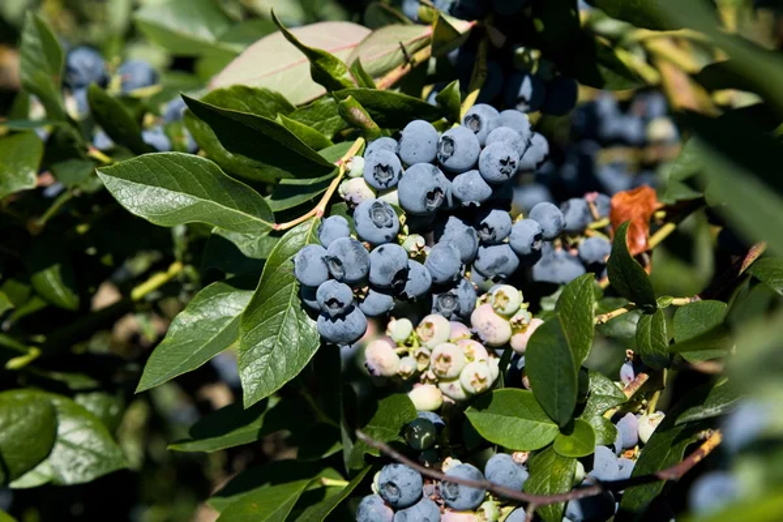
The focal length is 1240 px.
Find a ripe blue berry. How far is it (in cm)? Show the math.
Pixel: (423, 189)
Edge pixels: (403, 208), (441, 172)
Size in the image = sqrt((441 - 403)^2 + (208 - 172)^2) = 52 px
Actual size ≈ 1.6 cm
Depth = focal length * actual size / size in the image = 1240 * 1.6 / 52 = 38.2 cm
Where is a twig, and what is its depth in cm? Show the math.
Pixel: (555, 497)
Edge pixels: (356, 435), (706, 456)
Size in the image = sqrt((706 - 356)^2 + (456 - 435)^2) = 351 px
Actual size ≈ 9.7 cm
Depth = focal length * actual size / size in the image = 1240 * 9.7 / 351 = 34.3 cm
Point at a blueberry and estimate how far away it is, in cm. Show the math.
Pixel: (342, 326)
Edge pixels: (319, 330), (366, 324)
Size in the image = sqrt((366 - 319)^2 + (330 - 324)^2) = 47 px
Actual size ≈ 1.5 cm
Depth = focal length * actual size / size in the image = 1240 * 1.5 / 47 = 39.6 cm
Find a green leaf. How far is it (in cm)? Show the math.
Pixel: (277, 322)
Edge pixels: (260, 399), (299, 225)
Size in the image = sqrt((299 - 260)^2 + (399 - 225)^2) = 178 px
Actual size ≈ 5.7 cm
Depth = focal length * actual size / size in the image = 1240 * 5.7 / 178 = 39.7 cm
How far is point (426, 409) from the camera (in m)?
0.408
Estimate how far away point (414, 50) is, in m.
0.455
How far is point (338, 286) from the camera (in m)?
0.379
